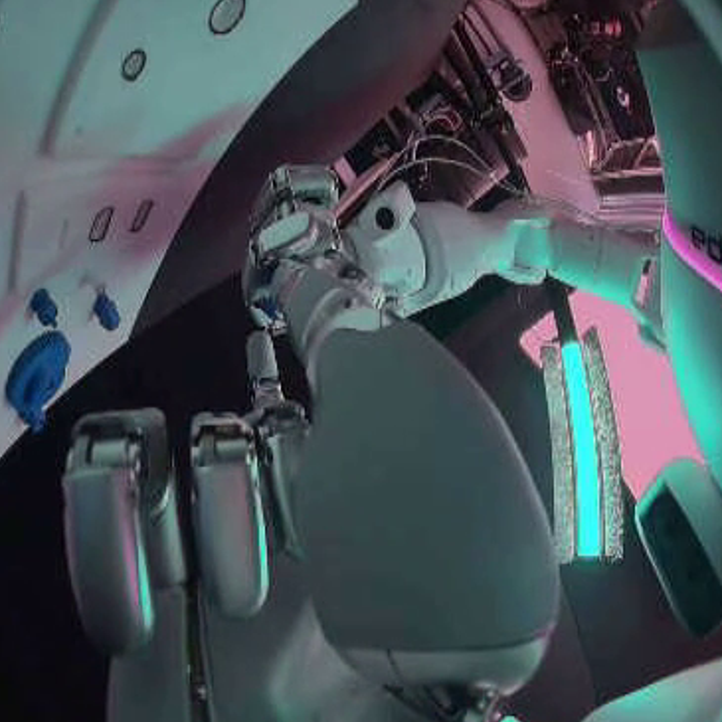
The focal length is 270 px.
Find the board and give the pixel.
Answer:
(165, 74)

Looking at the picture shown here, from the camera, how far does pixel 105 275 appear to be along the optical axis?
14.4 centimetres

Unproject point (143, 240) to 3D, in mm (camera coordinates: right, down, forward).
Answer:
(-174, -84, 165)

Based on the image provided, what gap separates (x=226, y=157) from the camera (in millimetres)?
197

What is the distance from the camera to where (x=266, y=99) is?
175mm

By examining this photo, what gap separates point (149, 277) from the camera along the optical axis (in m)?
0.225

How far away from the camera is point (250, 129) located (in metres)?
0.194

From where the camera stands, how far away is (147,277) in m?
0.221

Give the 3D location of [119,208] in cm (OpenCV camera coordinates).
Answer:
(-14.6, -8.1, 11.3)

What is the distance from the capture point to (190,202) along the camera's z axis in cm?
19.9

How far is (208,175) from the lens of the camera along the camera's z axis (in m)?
0.193
